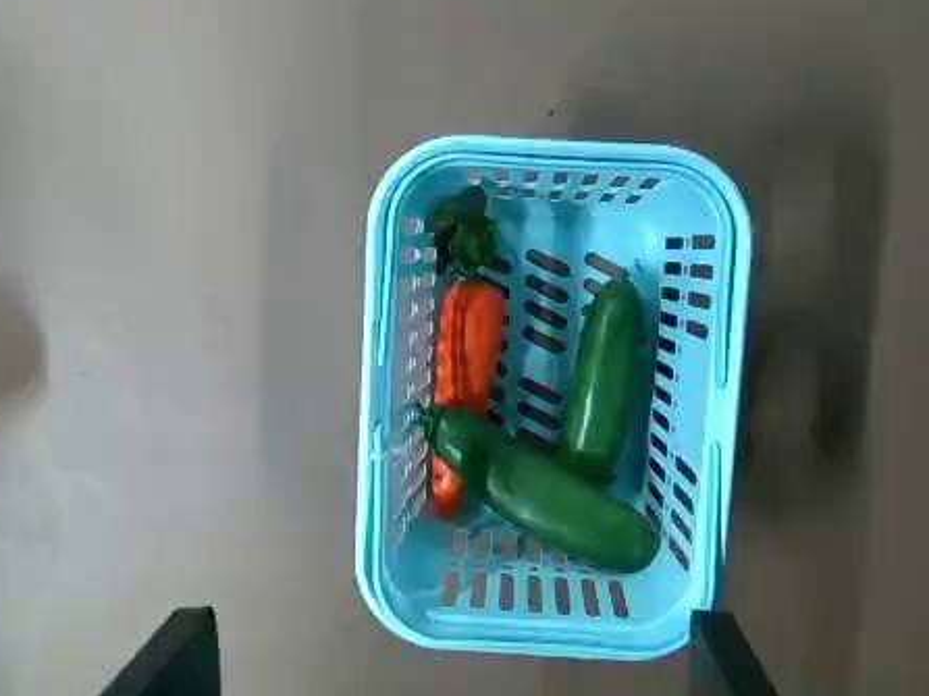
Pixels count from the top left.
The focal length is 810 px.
Would you mind estimating how wide the basket is? Measure in centimeters. 19.8
How far does the cucumber seen at (539, 497) lie from the point of view of this shot? Measure in centimeters. 50.9
Tell me the distance from the viewpoint to the basket. Measure in centimeters. 56.3
What distance is there between the basket seen at (587, 212) and the cucumber seen at (539, 497)? Measure in centimeters. 19.9
